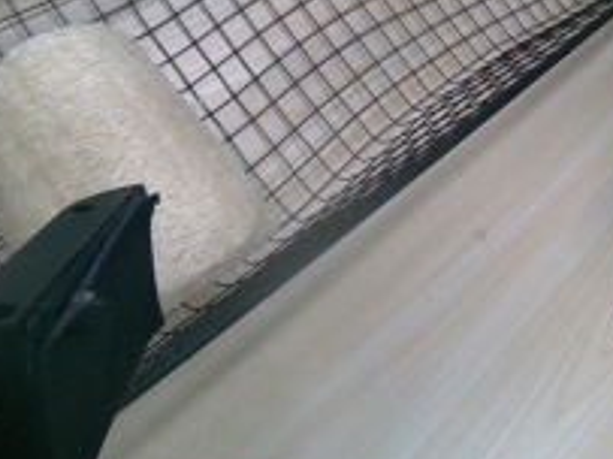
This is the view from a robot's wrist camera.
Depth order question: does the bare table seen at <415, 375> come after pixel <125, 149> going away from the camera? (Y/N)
Y
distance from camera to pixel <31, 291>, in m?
0.068
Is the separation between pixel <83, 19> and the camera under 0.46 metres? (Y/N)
Y
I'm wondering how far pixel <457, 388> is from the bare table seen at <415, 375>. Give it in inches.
0.8
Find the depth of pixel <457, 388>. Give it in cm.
26.5
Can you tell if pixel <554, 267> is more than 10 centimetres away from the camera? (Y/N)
Y
